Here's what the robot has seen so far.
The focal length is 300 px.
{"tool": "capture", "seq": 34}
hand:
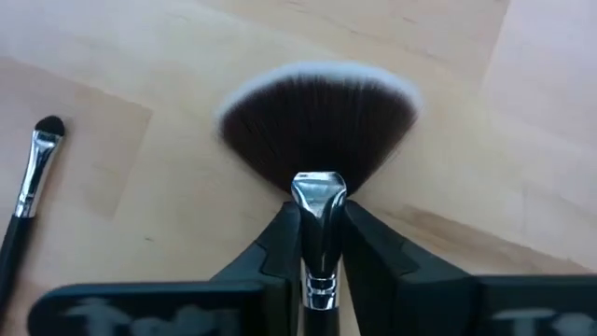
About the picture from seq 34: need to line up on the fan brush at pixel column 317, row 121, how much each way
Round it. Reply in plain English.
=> Move 0 cm to the left and 3 cm up.
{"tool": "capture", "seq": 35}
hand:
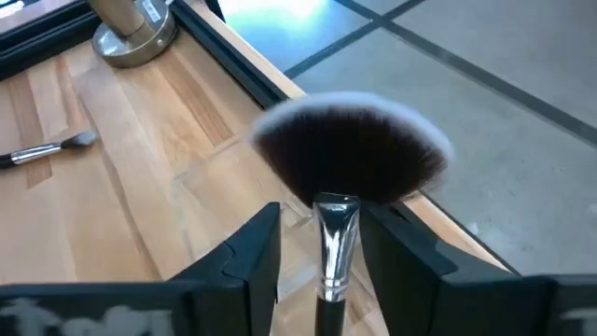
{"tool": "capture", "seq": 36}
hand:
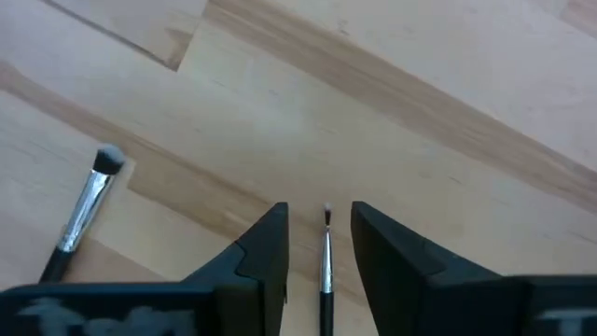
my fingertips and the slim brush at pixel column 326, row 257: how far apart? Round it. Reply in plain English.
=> Approximately 4 cm.
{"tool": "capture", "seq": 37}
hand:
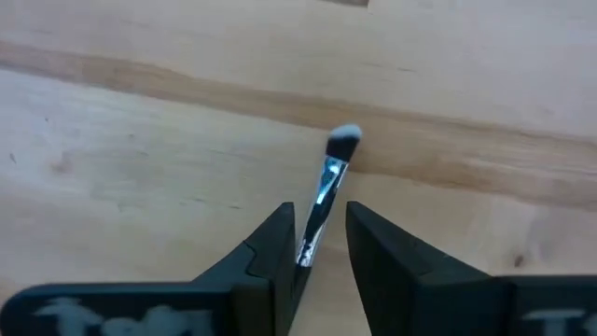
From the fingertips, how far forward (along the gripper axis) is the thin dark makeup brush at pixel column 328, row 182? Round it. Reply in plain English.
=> 1 cm in the pointing direction.
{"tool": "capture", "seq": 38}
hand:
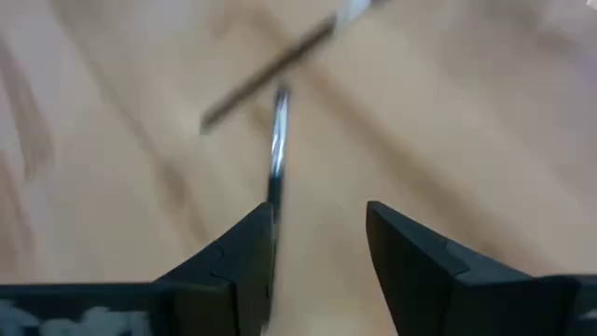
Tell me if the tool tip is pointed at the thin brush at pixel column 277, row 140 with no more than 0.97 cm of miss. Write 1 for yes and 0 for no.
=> 0
